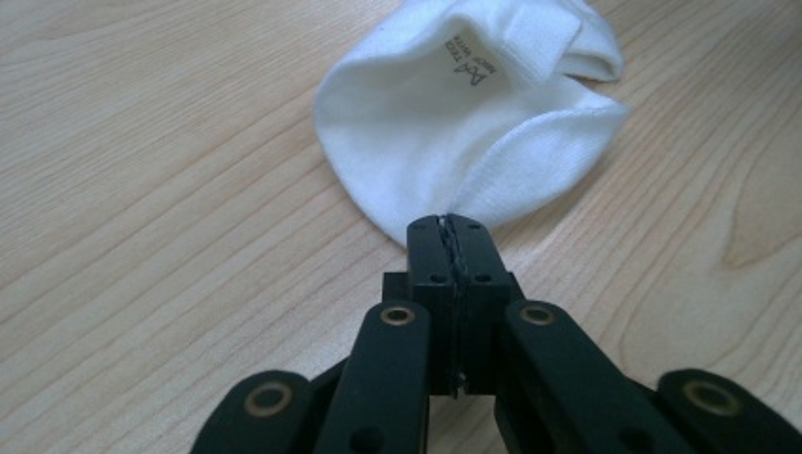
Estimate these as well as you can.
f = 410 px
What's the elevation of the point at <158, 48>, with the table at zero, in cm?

It's 0.0cm up.

